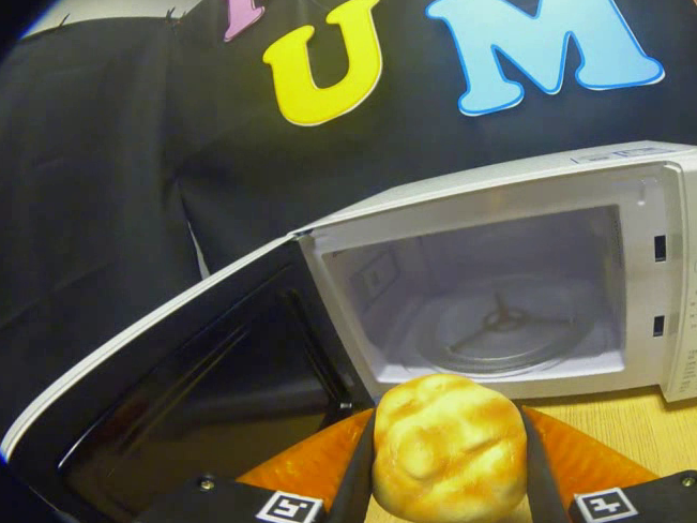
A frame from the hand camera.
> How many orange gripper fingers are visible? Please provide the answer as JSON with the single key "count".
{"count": 2}
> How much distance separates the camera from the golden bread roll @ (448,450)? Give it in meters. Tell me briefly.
In this image, the depth of the golden bread roll @ (448,450) is roughly 0.097 metres.
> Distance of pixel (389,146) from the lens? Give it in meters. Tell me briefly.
The estimated depth of pixel (389,146) from the camera is 0.621 metres.
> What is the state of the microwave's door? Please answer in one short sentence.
The microwave's door is open.
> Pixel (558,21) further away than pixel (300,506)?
yes
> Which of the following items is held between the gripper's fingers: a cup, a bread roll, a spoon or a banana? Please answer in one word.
Bread
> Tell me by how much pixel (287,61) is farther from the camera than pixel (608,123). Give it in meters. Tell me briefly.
Along the optical axis, pixel (287,61) is offset behind pixel (608,123) by 0.285 metres.
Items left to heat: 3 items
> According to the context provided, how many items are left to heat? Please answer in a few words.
3 items are left.
